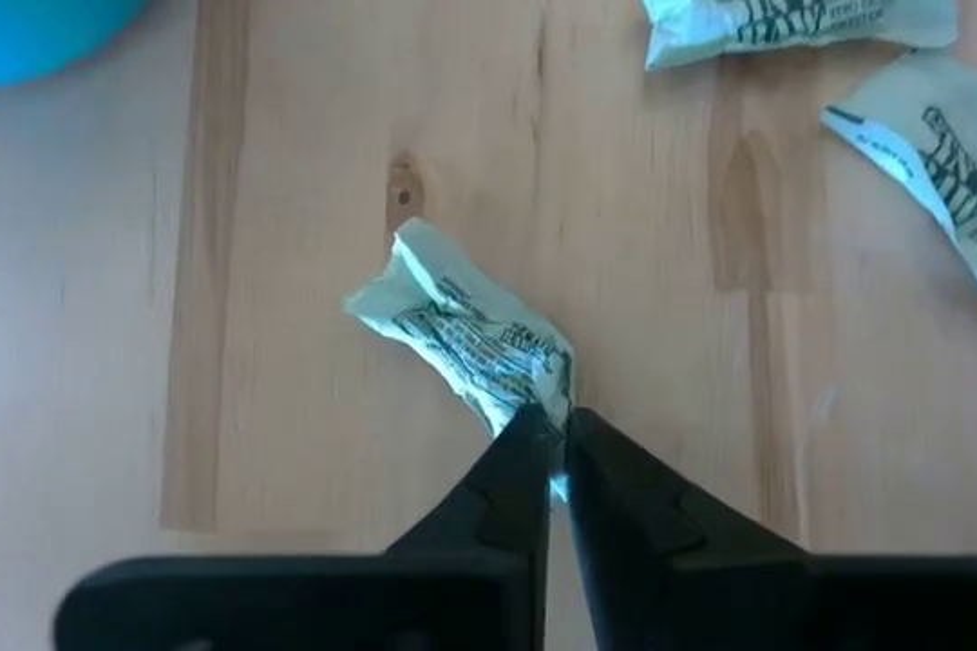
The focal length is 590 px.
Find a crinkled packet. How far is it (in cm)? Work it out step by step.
Position in the image: (923, 29)
Edges: (652, 35), (956, 35)
Span in pixels = 956 - 652 = 304 px
Real span ≈ 5.9 cm
Depth = focal length · real span / span in pixels = 590 · 5.9 / 304 = 11.5 cm
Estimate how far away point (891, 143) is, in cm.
10.8
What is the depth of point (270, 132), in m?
0.12
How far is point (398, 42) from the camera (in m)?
0.12
